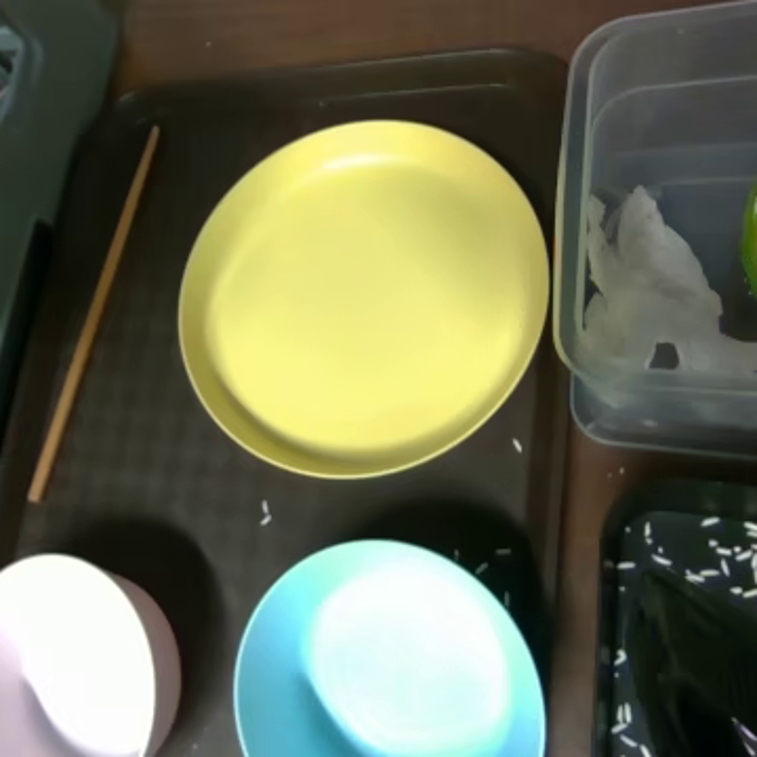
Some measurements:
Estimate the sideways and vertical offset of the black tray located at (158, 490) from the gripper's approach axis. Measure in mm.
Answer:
67 millimetres to the left; 137 millimetres down
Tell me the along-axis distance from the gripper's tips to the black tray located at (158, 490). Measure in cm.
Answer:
About 23.4 centimetres
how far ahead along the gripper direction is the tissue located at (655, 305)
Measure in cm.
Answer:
About 19.7 centimetres
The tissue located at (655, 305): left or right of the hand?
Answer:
Right
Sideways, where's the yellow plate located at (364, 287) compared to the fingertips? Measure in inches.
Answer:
1.6 inches to the right
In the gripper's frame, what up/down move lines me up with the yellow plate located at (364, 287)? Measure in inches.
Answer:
1.3 inches down
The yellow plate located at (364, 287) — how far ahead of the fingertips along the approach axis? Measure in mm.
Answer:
About 268 millimetres
